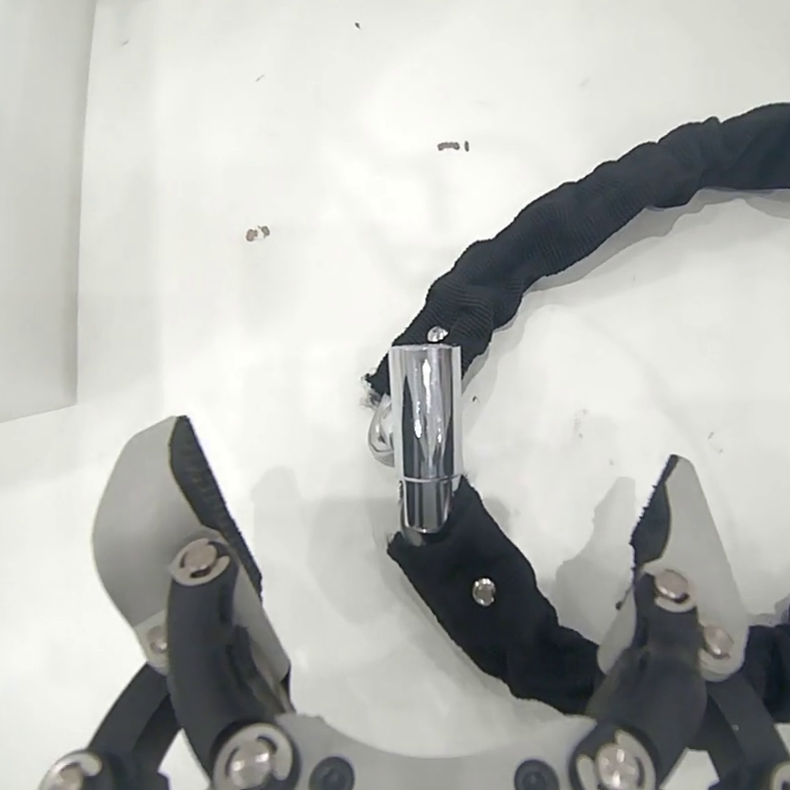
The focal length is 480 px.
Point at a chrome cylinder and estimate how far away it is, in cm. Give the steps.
Pixel: (424, 371)
Opposite edges: (424, 345), (431, 533)
Size in pixels = √((431 − 424)² + (533 − 345)²) = 188 px
Actual size ≈ 4.7 cm
Depth = focal length × actual size / size in pixels = 480 × 4.7 / 188 = 12.0 cm
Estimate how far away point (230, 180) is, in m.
0.182
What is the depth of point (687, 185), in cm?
15.0
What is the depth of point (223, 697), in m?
0.067
